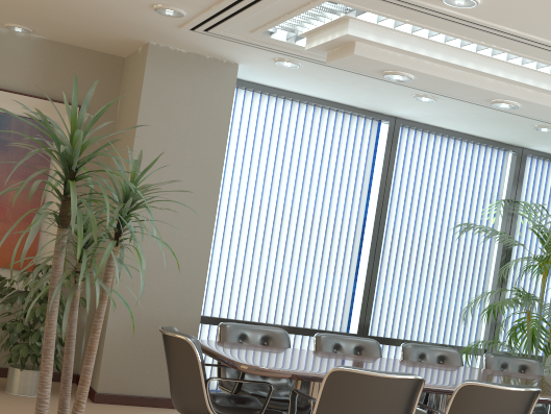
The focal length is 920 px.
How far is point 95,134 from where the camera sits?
28.4ft

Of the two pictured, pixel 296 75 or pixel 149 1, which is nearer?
pixel 149 1

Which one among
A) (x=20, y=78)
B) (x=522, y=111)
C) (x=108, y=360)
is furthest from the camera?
(x=20, y=78)

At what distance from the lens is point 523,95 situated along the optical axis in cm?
675

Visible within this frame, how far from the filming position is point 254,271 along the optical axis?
902 cm

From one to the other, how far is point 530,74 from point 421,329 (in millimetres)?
3822

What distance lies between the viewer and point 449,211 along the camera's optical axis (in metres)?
9.84

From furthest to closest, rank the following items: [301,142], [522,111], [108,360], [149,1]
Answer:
[301,142]
[108,360]
[522,111]
[149,1]

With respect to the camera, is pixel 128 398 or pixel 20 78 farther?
pixel 20 78

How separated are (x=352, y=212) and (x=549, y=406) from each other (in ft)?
9.84

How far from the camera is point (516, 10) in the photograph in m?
5.32

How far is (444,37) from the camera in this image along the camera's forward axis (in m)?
6.30

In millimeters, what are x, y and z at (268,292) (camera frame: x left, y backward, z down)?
(69, -9085, 847)

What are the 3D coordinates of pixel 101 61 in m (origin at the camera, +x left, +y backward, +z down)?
(1.57, -8.67, -1.32)

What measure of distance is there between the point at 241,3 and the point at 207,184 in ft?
7.36

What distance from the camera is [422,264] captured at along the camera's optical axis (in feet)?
32.0

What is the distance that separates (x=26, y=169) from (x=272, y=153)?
2.29 metres

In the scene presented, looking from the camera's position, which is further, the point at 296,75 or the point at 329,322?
the point at 329,322

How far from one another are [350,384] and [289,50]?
2989 millimetres

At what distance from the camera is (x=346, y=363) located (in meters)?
6.53

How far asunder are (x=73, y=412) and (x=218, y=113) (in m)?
4.49

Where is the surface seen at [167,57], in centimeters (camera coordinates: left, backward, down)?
(90, -794, -124)

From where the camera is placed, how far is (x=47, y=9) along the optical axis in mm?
7362
